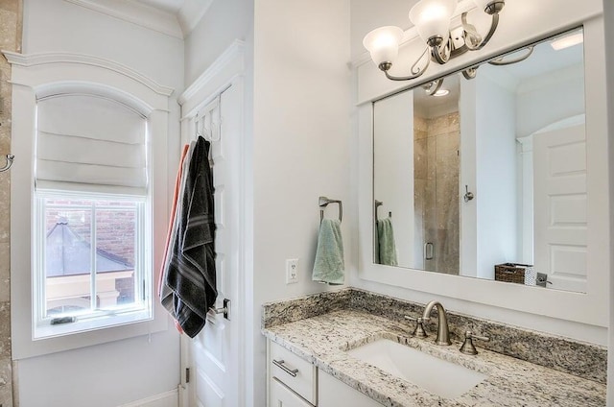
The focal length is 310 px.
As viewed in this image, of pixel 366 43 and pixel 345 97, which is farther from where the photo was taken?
pixel 345 97

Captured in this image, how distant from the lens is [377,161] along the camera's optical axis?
1753 mm

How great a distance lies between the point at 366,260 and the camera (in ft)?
5.76

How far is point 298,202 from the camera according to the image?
1633 millimetres

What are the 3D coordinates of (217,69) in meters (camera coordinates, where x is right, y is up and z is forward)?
(-0.51, 0.77, 1.80)

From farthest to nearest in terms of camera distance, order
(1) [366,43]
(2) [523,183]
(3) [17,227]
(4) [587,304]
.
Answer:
1. (3) [17,227]
2. (1) [366,43]
3. (2) [523,183]
4. (4) [587,304]

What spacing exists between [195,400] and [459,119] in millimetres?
2333

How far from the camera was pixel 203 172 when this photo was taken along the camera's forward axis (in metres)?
1.85

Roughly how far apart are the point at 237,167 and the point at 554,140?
1350 millimetres

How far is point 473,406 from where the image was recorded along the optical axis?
2.83ft

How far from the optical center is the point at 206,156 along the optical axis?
1.89 m

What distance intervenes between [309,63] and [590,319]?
159 centimetres

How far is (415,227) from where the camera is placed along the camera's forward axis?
1.57 metres

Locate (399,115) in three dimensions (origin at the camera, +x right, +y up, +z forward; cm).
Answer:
(48, 46, 164)

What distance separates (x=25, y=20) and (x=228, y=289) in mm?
1932

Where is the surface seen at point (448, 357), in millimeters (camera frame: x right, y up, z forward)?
(537, -585, 1194)

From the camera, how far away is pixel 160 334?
87.4 inches

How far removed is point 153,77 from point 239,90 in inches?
40.7

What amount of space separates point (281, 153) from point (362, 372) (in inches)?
40.1

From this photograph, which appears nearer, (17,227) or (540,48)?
(540,48)

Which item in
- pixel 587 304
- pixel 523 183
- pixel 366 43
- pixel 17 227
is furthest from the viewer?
pixel 17 227

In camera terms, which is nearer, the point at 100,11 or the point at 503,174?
the point at 503,174

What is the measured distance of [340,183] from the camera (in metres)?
1.82
